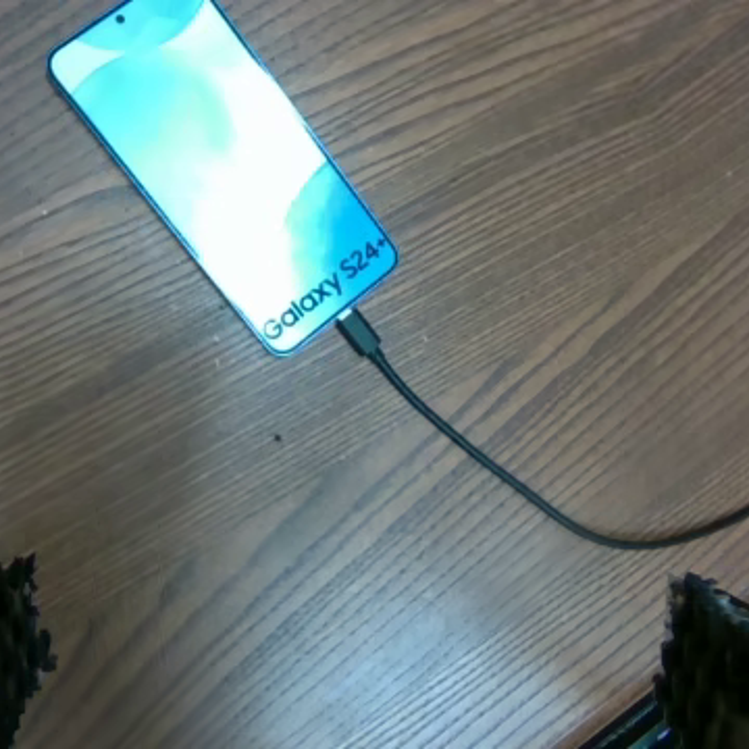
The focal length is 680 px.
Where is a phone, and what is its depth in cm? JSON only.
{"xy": [171, 90], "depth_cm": 28.5}
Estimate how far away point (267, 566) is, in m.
0.32
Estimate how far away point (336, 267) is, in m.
0.31
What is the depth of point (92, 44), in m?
0.28
